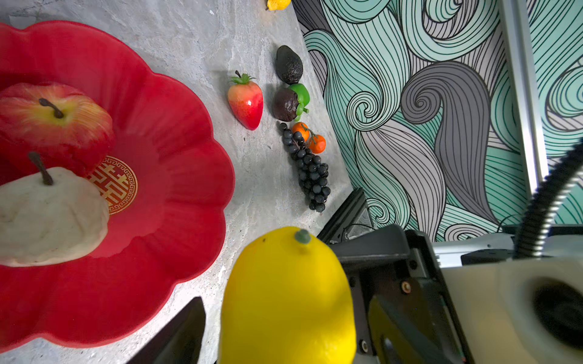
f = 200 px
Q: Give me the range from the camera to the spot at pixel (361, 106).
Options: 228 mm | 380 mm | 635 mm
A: 635 mm
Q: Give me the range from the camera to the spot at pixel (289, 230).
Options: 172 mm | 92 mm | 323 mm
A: 92 mm
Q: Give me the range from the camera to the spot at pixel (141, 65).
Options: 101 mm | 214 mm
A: 214 mm
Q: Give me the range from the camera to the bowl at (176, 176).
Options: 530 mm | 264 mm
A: 264 mm
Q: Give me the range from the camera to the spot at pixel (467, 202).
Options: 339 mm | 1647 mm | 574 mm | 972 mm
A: 574 mm
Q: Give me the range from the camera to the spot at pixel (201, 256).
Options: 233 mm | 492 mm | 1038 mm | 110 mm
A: 233 mm
